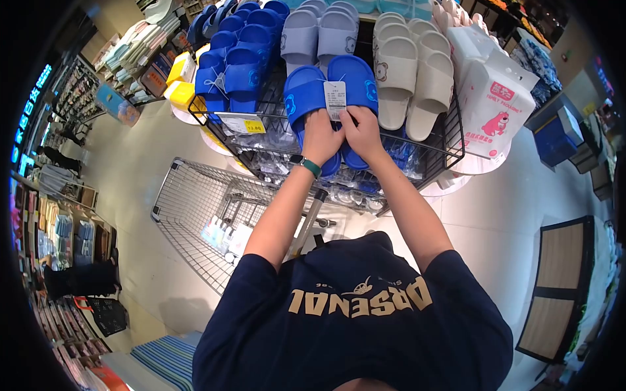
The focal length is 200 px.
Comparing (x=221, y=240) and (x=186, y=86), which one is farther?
(x=221, y=240)

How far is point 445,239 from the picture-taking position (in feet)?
1.04

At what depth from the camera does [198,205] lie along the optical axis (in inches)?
42.17

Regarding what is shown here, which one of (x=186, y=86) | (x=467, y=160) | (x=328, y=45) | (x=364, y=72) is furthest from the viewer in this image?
(x=186, y=86)

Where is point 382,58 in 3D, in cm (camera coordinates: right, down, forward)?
(16.6, -33.6, 38.9)

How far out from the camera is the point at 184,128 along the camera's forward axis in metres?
1.56

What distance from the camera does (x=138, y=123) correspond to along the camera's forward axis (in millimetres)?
1764

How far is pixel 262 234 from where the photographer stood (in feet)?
1.17

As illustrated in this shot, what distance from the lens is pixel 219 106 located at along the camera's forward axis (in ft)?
1.77

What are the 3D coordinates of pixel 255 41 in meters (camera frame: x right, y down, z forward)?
(-0.168, -0.433, 0.432)

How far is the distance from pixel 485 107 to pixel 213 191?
1.29 m

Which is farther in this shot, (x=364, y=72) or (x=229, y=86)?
(x=229, y=86)

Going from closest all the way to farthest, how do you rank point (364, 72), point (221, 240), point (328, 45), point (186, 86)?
1. point (364, 72)
2. point (328, 45)
3. point (186, 86)
4. point (221, 240)

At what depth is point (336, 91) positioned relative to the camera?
34.4 centimetres

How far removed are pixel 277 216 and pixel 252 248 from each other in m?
0.08

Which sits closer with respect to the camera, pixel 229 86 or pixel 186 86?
pixel 229 86

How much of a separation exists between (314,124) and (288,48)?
28.5 centimetres

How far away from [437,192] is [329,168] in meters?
0.59

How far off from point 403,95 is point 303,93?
10.28 inches

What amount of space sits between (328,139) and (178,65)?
2.632 ft

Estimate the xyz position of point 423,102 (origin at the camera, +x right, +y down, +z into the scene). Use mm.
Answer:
(274, -235, 413)

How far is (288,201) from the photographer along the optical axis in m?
0.37

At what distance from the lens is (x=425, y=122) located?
474 mm
